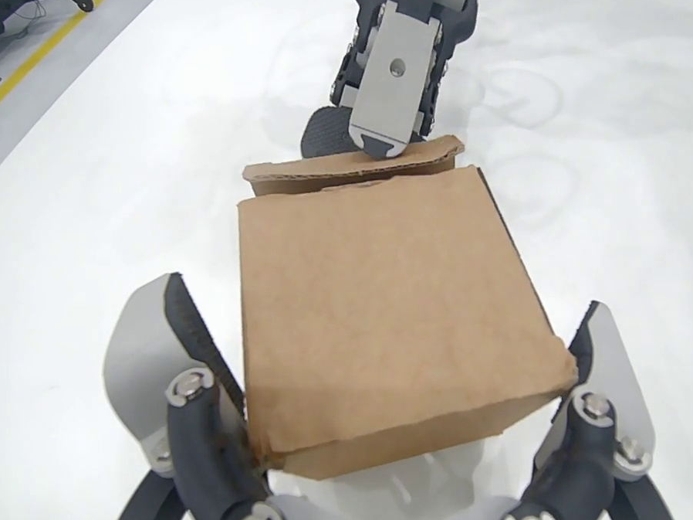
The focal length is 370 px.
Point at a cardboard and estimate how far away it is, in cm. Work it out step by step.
Position in the image: (397, 326)
Edges: (243, 328), (531, 286)
Apparent span = sqrt((531 - 243)^2 + (328 - 286)^2) = 291 px
True span ≈ 7.7 cm
Depth = focal length * true span / apparent span = 370 * 7.7 / 291 = 9.8 cm
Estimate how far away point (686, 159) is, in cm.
24.7
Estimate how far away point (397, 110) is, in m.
0.122
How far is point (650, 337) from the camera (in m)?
0.181
